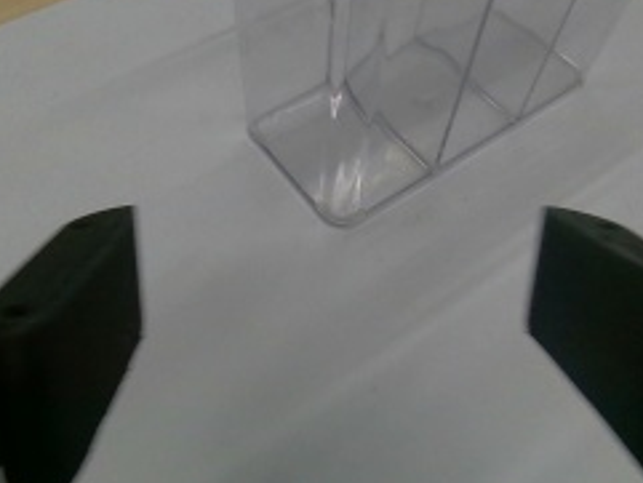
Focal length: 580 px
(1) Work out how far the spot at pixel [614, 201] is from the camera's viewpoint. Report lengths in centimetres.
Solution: 20.4 cm
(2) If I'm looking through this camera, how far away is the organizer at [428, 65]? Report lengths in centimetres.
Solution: 16.1 cm
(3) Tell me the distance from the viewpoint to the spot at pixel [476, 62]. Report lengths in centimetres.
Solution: 17.1 cm
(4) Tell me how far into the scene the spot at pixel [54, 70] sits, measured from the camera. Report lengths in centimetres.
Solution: 23.1 cm
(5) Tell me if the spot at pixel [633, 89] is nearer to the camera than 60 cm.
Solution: yes
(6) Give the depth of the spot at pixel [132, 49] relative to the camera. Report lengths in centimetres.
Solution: 23.9 cm
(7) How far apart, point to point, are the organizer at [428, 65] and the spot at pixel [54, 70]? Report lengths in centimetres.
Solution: 15.7 cm
